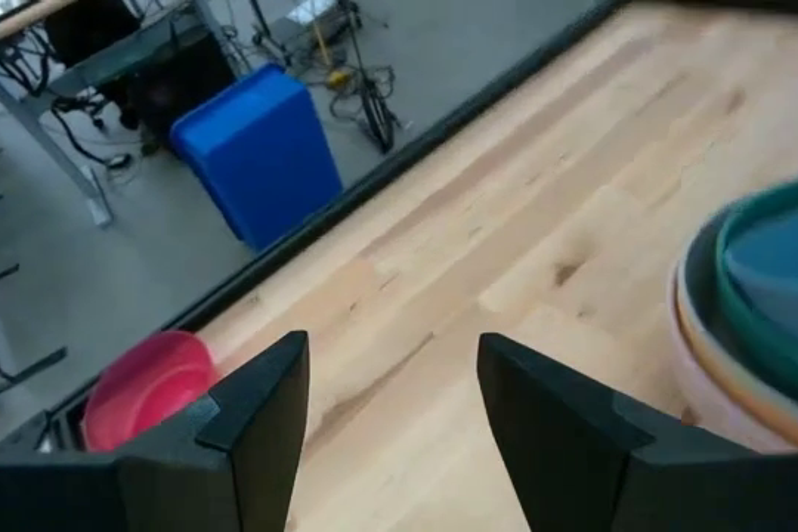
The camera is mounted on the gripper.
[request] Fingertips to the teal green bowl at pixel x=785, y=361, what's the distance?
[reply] Straight-line range from the fingertips to the teal green bowl at pixel x=785, y=361: 19.8 cm.
